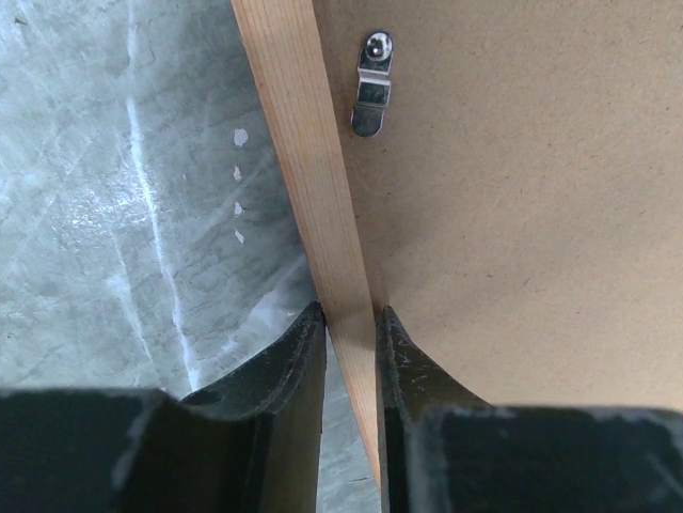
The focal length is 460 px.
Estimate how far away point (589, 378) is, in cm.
22.7
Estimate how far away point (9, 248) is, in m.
0.113
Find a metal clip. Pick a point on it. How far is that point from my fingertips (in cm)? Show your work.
Where the fingertips would meet: at (354, 313), depth ≈ 14.9 cm
Metal clip: at (376, 56), depth ≈ 10.3 cm
Ahead = object depth - fingertip depth = 10.3 - 14.9 = -4.6 cm
Right of the fingertips ≈ 0.7 cm
Down from the fingertips ≈ -6.3 cm
Distance = √(ahead² + right² + down²) = √((-4.6)² + 0.7² + (-6.3)²) = 7.8 cm
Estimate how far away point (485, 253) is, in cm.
15.1
